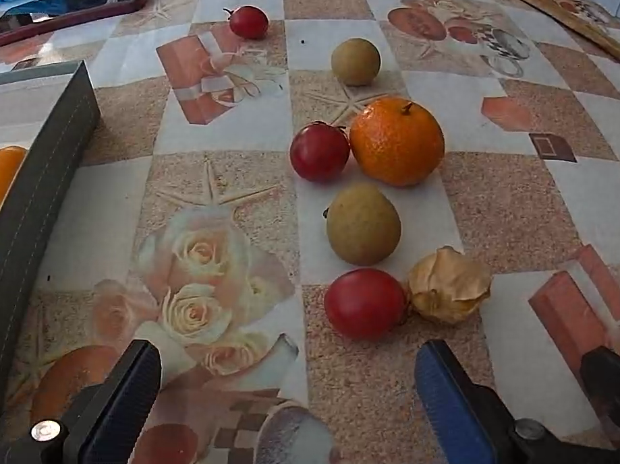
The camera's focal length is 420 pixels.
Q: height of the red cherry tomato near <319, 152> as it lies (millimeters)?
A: 20
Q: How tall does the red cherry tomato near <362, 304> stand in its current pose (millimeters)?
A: 19
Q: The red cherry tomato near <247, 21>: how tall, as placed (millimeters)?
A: 18
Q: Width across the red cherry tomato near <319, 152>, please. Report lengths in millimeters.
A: 23
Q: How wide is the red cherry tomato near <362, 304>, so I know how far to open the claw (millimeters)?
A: 23
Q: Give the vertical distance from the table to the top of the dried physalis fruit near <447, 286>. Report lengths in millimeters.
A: 22
